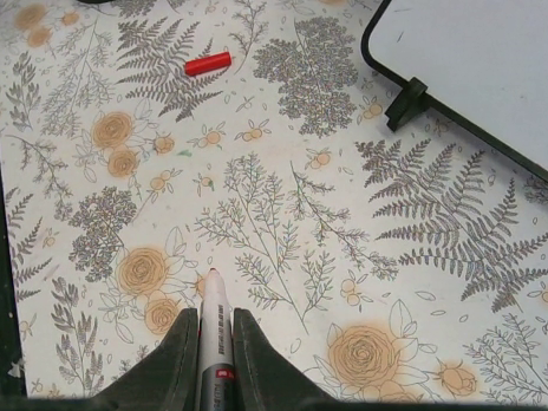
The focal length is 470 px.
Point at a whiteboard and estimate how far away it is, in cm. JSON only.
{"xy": [501, 45], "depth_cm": 29.5}
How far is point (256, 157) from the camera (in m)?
0.373
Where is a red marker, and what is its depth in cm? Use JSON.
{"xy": [196, 66], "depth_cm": 41.6}
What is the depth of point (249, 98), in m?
0.397
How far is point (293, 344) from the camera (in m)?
0.309
